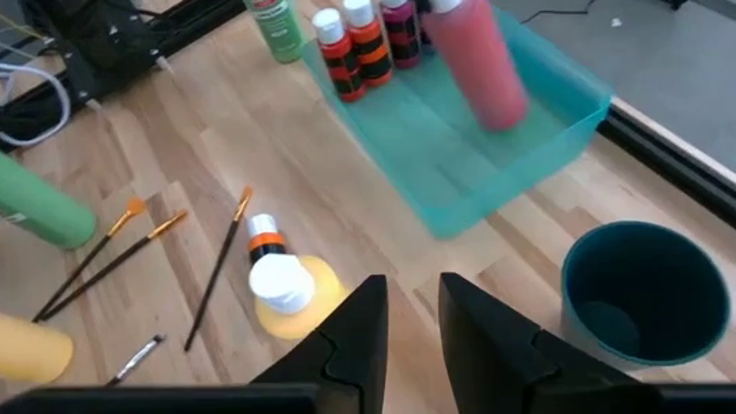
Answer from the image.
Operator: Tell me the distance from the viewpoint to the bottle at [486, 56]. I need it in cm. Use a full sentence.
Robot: From the viewpoint of this photo, the bottle at [486, 56] is 34.7 cm away.
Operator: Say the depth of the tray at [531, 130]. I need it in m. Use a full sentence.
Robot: Along the camera's viewing axis, the tray at [531, 130] is 0.426 m out.
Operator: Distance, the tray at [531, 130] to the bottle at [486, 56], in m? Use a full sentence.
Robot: The straight-line distance between the tray at [531, 130] and the bottle at [486, 56] is 0.112 m.
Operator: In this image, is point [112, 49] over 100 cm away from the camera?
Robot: no
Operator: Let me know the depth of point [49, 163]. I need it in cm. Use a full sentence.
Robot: The camera is separated from point [49, 163] by 57.2 cm.
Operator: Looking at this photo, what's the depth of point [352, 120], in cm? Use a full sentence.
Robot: Relative to the camera, point [352, 120] sits at a depth of 48.5 cm.
